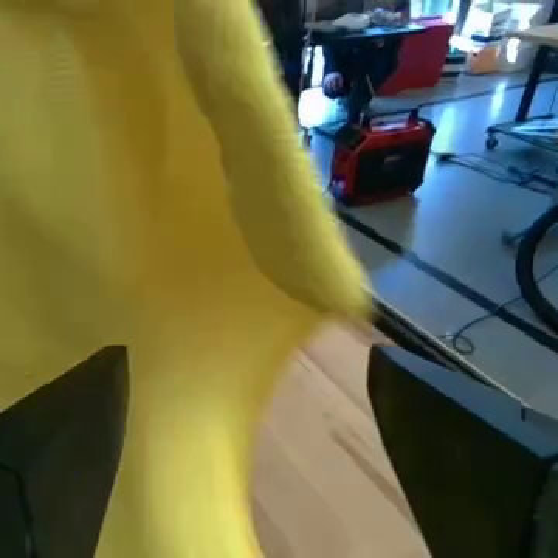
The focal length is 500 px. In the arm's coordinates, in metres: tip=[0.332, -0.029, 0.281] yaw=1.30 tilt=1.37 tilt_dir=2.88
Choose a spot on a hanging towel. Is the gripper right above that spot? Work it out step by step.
Hanging towel: pixel (121, 233)
Going straight down, the gripper lands: below the picture
Error right in the picture ≈ -0.032 m
Error up in the picture ≈ 0.034 m
Picture right, in the arm's axes = (cos(yaw), sin(yaw)) = (cos(1.30), sin(1.30)) = (0.267, 0.964)
Picture up, in the arm's axes = (-sin(yaw), cos(yaw)) = (-0.964, 0.267)
Move = error right · picture right + error up · picture up = -0.032 · (0.267, 0.964) + 0.034 · (-0.964, 0.267) = (-0.041, -0.022) m
Goal = tip + move = (0.332, -0.029) + (-0.041, -0.022) = (0.291, -0.051) m
Length of the move = √((-0.041)² + (-0.022)²) = 0.047 m
Lined up (within 0.02 m)? 0.047 ≥ 0.02, so no
